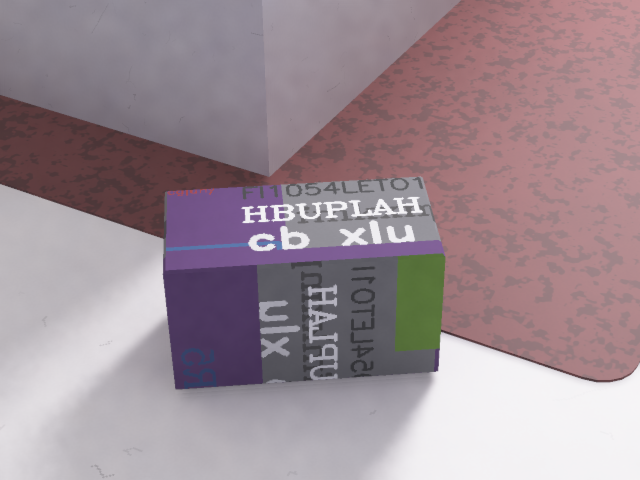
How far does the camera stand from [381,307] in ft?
1.147

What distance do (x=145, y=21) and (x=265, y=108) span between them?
5.6 cm

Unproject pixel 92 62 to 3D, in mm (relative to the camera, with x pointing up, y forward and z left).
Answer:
(69, 471, 89)

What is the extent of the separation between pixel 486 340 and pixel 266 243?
81mm

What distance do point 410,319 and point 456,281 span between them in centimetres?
5.4

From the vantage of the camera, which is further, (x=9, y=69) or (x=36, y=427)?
(x=9, y=69)

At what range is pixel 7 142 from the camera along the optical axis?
0.478 meters

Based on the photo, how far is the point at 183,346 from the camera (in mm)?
351

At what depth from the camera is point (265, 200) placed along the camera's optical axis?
14.30 inches

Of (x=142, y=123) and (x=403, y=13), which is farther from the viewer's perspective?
(x=403, y=13)

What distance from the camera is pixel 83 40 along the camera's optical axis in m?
0.467

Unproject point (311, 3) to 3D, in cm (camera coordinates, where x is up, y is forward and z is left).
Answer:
(8.7, 44.6, 0.3)

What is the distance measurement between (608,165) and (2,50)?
247 mm

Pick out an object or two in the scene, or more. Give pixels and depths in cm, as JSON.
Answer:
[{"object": "box", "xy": [302, 282], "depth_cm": 34.2}]

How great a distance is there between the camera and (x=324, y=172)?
0.458 m

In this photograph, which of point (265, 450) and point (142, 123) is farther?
point (142, 123)

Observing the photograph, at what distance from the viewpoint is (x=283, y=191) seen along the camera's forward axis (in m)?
0.367

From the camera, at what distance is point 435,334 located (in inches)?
14.07
